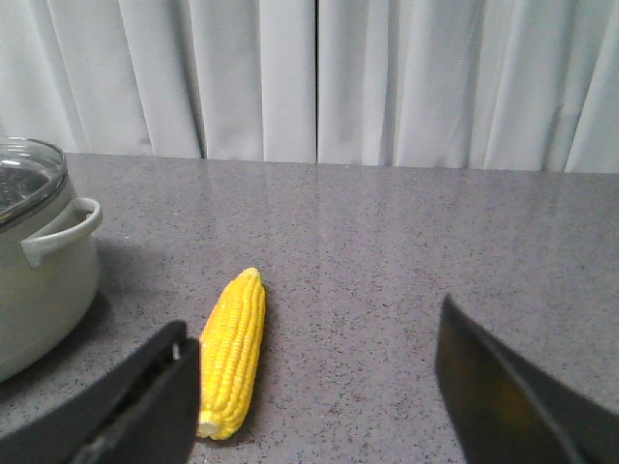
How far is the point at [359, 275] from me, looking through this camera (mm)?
515 mm.

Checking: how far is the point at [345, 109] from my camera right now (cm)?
74.5 cm.

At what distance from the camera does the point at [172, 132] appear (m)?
0.801 m.

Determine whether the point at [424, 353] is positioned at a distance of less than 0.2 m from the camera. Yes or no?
No.

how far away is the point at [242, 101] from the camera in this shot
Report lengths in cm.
77.0 cm.

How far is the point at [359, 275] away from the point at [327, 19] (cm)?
38.2 cm.

